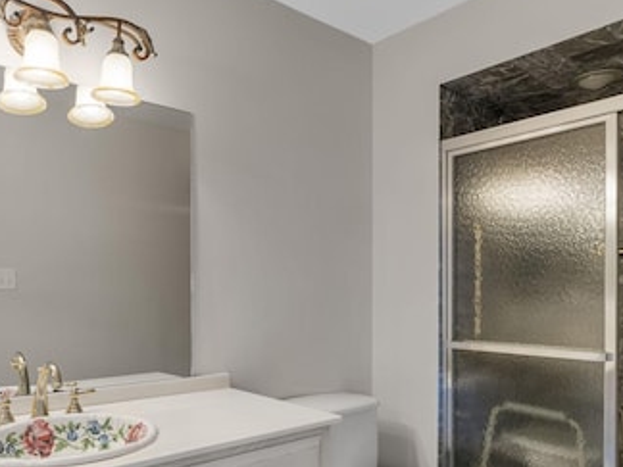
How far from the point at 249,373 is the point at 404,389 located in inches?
33.0

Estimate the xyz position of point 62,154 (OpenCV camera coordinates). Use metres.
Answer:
(-0.81, -0.26, 1.58)

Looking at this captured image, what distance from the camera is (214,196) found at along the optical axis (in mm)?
1957

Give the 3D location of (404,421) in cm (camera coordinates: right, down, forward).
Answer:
(41, 88, 245)

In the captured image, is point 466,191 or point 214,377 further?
point 466,191

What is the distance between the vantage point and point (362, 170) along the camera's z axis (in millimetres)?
2648

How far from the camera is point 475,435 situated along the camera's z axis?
7.61 feet

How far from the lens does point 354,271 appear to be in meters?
2.54

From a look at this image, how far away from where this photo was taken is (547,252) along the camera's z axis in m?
2.23

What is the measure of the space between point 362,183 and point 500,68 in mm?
694

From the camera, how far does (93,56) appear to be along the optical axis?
165 centimetres

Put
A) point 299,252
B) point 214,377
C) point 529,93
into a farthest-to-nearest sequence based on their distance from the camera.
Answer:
point 529,93 → point 299,252 → point 214,377

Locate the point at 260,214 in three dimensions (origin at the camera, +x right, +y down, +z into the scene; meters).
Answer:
(-0.22, -0.07, 2.12)

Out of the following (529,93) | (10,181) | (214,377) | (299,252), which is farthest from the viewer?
(529,93)

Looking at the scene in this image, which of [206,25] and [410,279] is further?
[410,279]

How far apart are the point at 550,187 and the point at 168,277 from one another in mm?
1490

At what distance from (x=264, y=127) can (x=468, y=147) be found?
0.88 meters

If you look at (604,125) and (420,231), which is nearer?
(604,125)

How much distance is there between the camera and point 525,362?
223cm

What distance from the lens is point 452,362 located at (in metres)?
2.40

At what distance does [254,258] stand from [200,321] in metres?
0.37

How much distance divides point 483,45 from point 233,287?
1437mm

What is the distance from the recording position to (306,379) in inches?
87.6
